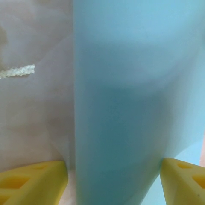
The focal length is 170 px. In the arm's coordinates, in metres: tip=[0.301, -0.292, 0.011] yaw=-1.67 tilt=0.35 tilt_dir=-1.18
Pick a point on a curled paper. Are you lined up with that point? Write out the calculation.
Curled paper: pixel (143, 94)
Spot straight below the gripper: (111, 165)
Gap right in the picture ≈ 0.016 m
Gap up in the picture ≈ 0.040 m
Picture right, in the arm's axes = (cos(yaw), sin(yaw)) = (cos(-1.67), sin(-1.67)) = (-0.099, -0.995)
Picture up, in the arm's axes = (-sin(yaw), cos(yaw)) = (0.995, -0.099)
Move = gap right · picture right + gap up · picture up = 0.016 · (-0.099, -0.995) + 0.040 · (0.995, -0.099) = (0.038, -0.020) m
Target = tip + move = (0.301, -0.292) + (0.038, -0.020) = (0.339, -0.312) m
Distance to move = √(0.038² + (-0.020)²) = 0.043 m
Lined up (within 0.02 m)? 0.043 ≥ 0.02, so no
